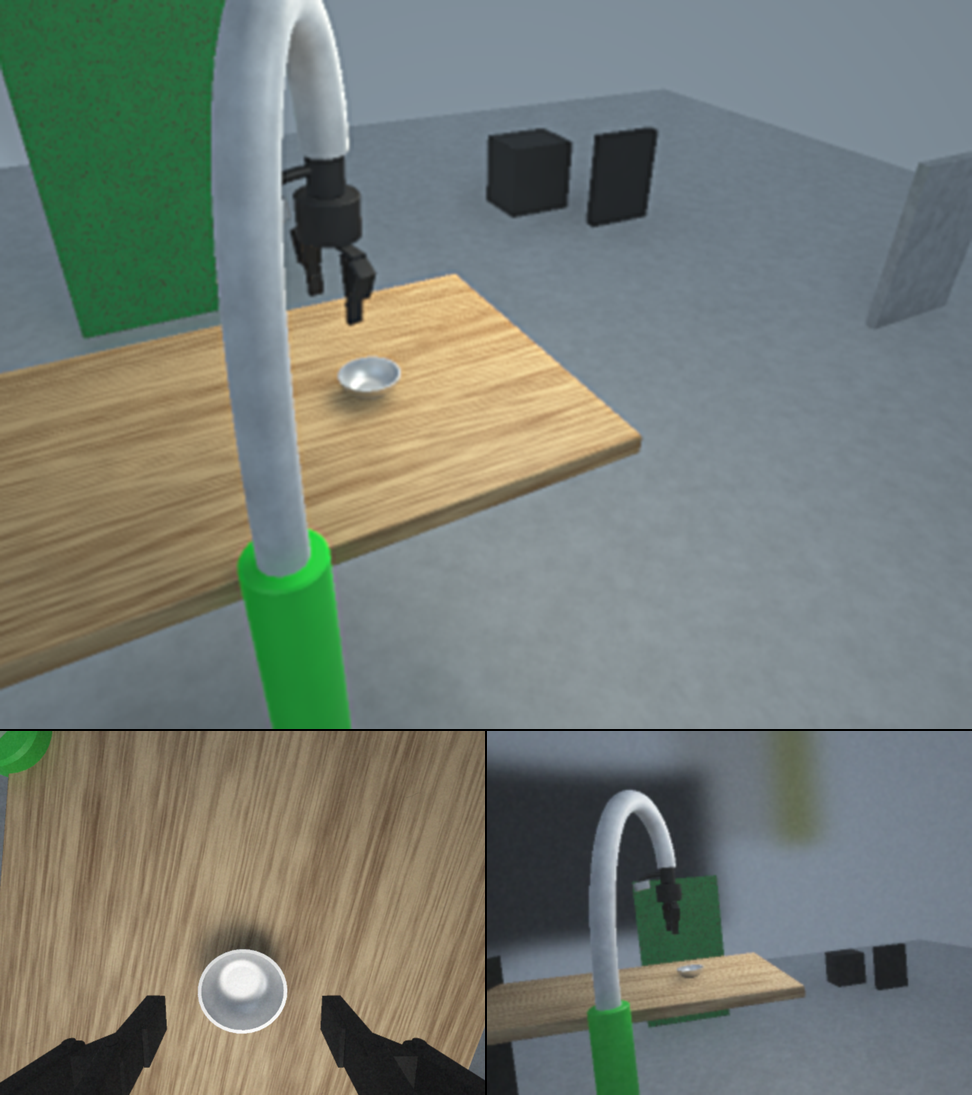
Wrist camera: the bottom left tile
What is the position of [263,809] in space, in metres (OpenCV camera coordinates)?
(0.020, -0.096, 0.265)

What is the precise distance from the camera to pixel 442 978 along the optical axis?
299 millimetres

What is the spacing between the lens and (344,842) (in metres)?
0.273

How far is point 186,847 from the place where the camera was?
26.9 centimetres

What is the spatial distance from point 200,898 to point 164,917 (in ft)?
0.132

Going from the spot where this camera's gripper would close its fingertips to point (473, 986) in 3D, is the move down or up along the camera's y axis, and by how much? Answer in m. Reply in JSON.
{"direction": "down", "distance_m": 0.029}

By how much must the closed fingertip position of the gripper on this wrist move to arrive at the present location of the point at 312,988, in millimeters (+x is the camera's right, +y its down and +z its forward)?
(73, 29, 154)

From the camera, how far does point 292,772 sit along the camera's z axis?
0.261 m

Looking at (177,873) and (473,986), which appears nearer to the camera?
(177,873)

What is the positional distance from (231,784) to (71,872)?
174mm

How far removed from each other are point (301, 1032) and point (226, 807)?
0.802 ft

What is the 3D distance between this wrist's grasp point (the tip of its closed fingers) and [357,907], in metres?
0.191

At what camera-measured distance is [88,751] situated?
253mm

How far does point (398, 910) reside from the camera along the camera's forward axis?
285mm

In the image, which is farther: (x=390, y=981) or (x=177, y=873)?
(x=390, y=981)

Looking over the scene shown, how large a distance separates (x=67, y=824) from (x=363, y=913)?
0.298 meters

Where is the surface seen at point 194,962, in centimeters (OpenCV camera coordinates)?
(-4.9, 5.1, 28.9)

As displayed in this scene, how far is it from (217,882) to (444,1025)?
0.954 ft

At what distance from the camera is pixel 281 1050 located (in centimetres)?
30.8

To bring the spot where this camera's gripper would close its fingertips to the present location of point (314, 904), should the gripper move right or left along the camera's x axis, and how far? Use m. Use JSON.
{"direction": "right", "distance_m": 0.072}

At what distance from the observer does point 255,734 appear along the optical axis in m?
0.254

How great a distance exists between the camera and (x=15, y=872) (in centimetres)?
26.9

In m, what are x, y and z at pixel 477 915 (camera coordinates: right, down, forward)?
(0.240, 0.002, 0.288)

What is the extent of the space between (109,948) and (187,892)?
0.098 meters
